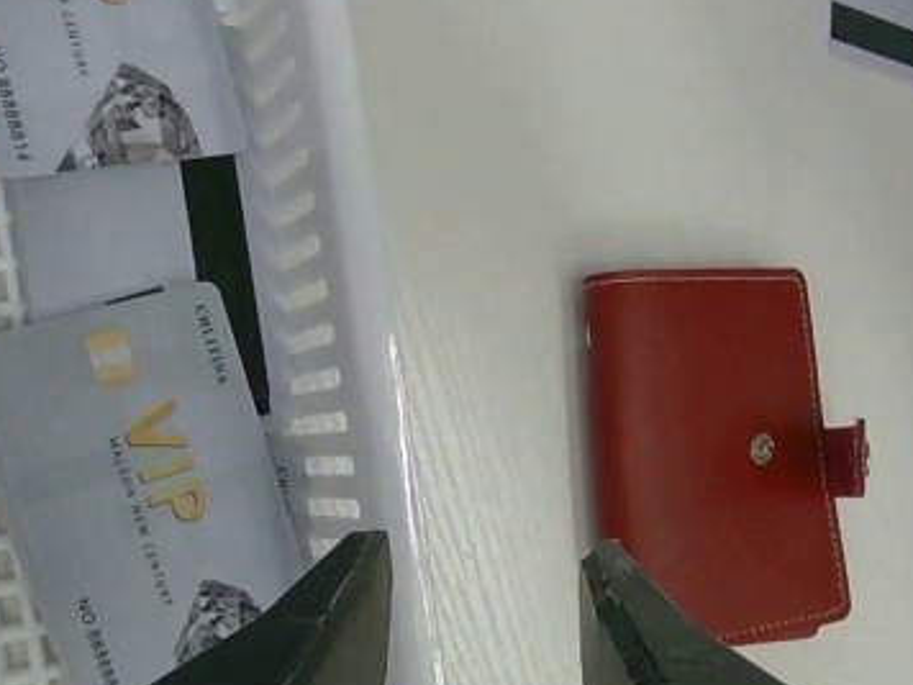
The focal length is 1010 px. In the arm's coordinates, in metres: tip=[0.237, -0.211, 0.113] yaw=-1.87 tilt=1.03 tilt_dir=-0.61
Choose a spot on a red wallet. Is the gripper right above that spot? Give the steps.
Red wallet: pixel (724, 473)
Spot straight below the gripper: (296, 553)
Gap right in the picture: about 0.117 m
Gap up in the picture: about 0.020 m
Picture right, in the arm's axes = (cos(yaw), sin(yaw)) = (cos(-1.87), sin(-1.87)) = (-0.295, -0.956)
Picture up, in the arm's axes = (-sin(yaw), cos(yaw)) = (0.956, -0.295)
Move = gap right * picture right + gap up * picture up = 0.117 * (-0.295, -0.956) + 0.020 * (0.956, -0.295) = (-0.015, -0.118) m
Target = tip + move = (0.237, -0.211) + (-0.015, -0.118) = (0.222, -0.329) m
Distance to move = sqrt((-0.015)^2 + (-0.118)^2) = 0.119 m
Lined up (within 0.02 m)? 0.119 >= 0.02, so no
